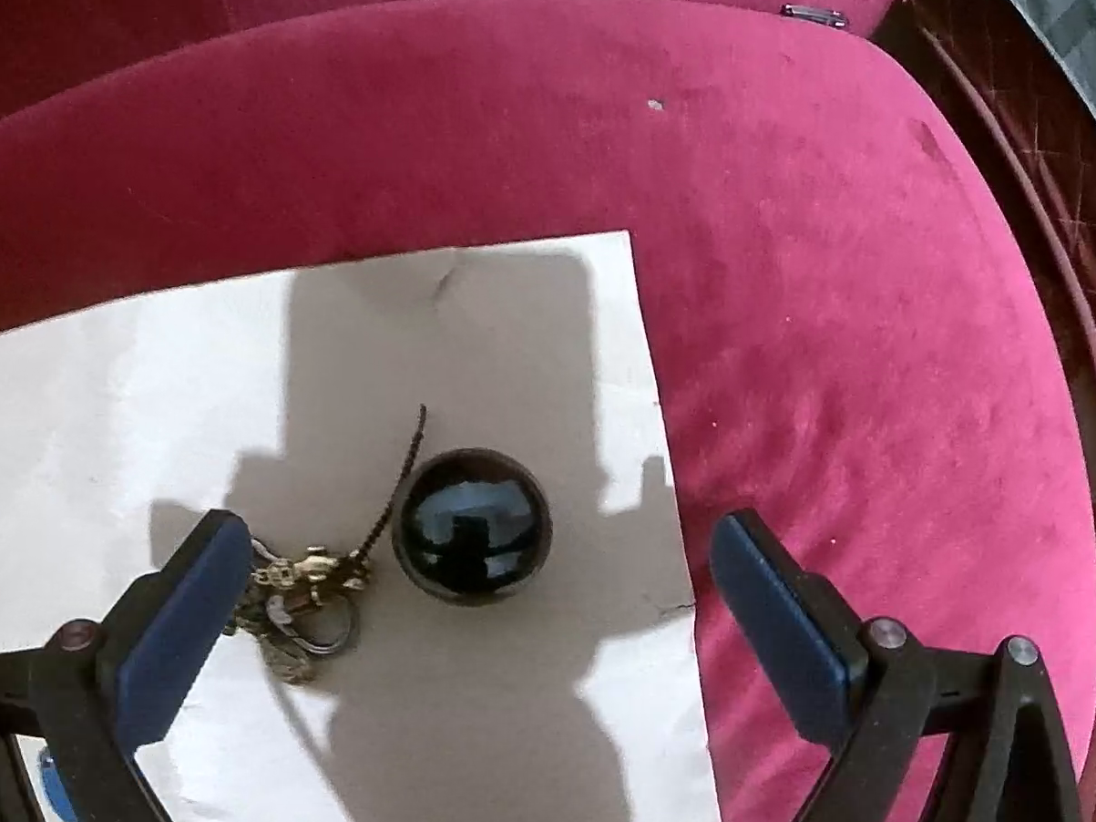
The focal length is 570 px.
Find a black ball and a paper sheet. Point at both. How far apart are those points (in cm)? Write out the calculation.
Black ball: at (472, 516), depth ~ 12.0 cm
Paper sheet: at (517, 750), depth ~ 13.3 cm
Gap across the image ~ 8.0 cm
Depth gap = 13.3 - 12.0 = 1.3 cm
Distance = sqrt(gap across the image**2 + depth gap**2) = sqrt(8.0**2 + 1.3**2) = 8.1 cm
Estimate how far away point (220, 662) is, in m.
0.137
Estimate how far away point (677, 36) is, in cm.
24.0
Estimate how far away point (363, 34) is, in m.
0.232
